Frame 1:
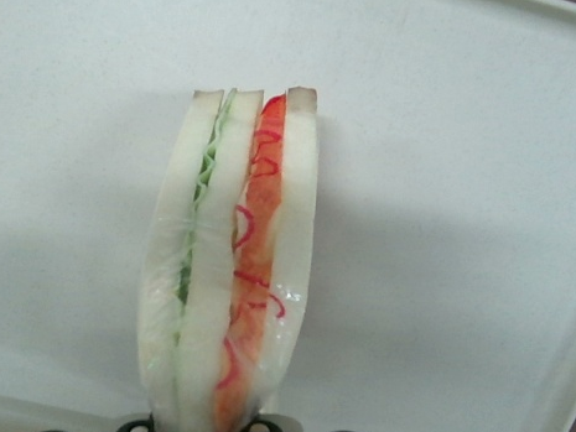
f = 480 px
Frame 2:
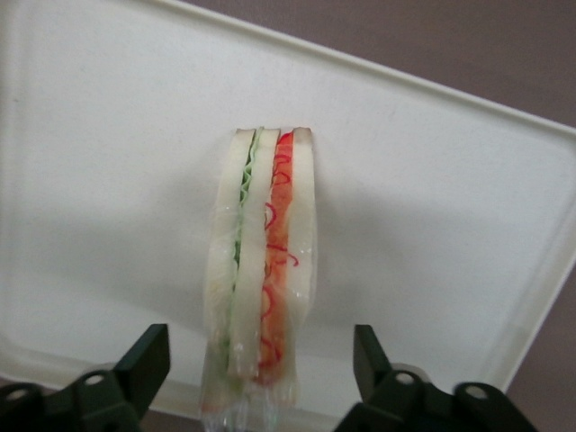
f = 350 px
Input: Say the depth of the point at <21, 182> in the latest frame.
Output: About 218 mm
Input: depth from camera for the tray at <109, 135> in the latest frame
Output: About 212 mm
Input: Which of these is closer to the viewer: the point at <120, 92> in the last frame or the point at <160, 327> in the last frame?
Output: The point at <160, 327> in the last frame
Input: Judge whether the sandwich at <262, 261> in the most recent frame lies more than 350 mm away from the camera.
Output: No
